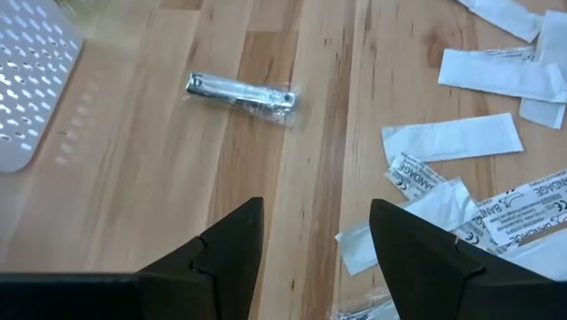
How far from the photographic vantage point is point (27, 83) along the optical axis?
21.2cm

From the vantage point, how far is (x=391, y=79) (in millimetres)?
226

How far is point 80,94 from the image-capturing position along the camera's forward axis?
0.803ft

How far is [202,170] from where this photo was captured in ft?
0.706

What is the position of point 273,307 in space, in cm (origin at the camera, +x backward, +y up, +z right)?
(-18.2, -8.9, -0.6)

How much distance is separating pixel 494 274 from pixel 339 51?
0.210 metres

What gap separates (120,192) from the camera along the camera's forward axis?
0.706 ft

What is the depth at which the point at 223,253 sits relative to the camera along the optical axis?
6.7 centimetres

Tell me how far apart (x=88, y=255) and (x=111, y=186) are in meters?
0.048

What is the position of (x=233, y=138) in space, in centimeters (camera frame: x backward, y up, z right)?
(-22.1, 1.6, -3.6)

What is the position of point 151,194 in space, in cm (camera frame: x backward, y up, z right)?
(-21.3, -2.4, -9.2)

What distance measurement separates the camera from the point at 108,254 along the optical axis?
7.93 inches

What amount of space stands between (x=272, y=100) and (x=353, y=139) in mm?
64

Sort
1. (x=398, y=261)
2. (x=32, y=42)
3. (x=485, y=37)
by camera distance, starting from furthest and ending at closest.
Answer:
1. (x=485, y=37)
2. (x=32, y=42)
3. (x=398, y=261)

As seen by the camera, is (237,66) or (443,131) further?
(237,66)

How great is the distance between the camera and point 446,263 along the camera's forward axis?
6.2cm

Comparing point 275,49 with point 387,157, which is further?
point 275,49

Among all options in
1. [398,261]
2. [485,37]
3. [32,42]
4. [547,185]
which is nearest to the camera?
[398,261]

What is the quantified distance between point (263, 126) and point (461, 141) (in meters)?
0.138

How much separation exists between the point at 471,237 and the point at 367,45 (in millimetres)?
156

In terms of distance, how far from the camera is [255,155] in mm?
215

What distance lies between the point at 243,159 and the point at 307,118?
5.5cm

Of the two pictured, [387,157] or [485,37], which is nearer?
[387,157]
